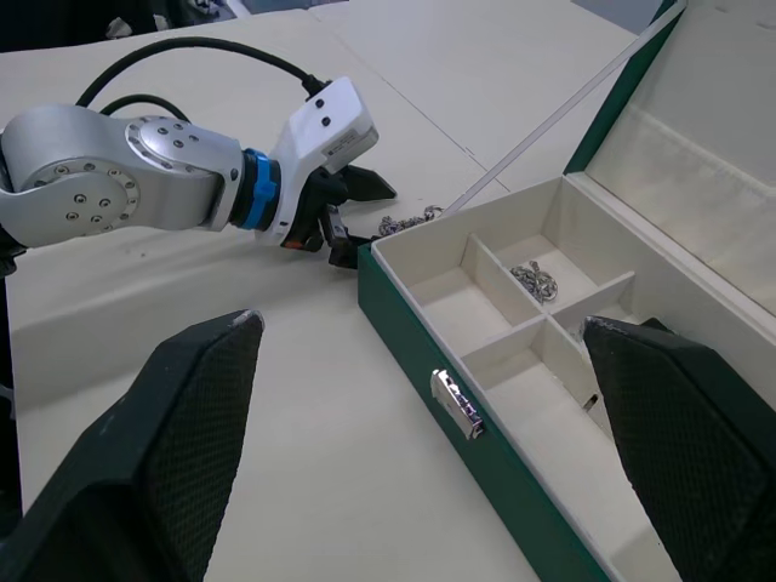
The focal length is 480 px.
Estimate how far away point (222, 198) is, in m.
0.282
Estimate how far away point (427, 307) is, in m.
0.328
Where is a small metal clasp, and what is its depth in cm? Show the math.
Pixel: (452, 395)
Edge pixels: (431, 372), (478, 436)
Apparent size = √((478 - 431)² + (436 - 372)²) = 79 px
Real size ≈ 3.7 cm
Depth = focal length × real size / apparent size = 480 × 3.7 / 79 = 22.5 cm
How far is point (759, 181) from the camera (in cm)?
26.2
